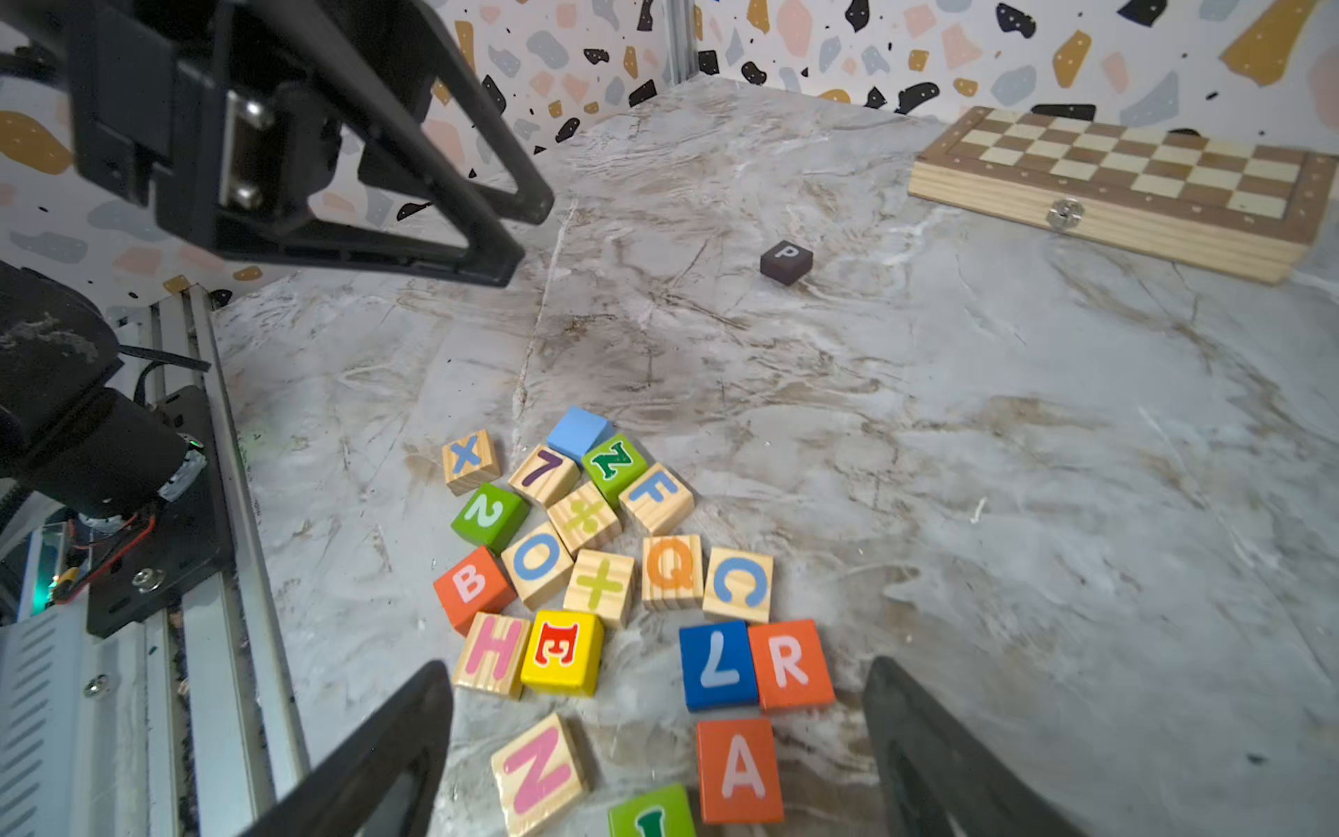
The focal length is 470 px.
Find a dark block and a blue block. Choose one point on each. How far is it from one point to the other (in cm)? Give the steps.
Dark block: pixel (788, 259), depth: about 36.6 cm
Blue block: pixel (713, 649), depth: about 20.1 cm
Gap in the image plane: about 22.1 cm
Depth gap = 36.6 - 20.1 = 16.5 cm
Straight-line distance = sqrt(gap in the image plane^2 + depth gap^2) = sqrt(22.1^2 + 16.5^2) = 27.6 cm
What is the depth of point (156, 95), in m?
0.109
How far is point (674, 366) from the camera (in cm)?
33.3
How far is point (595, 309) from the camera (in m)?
0.388
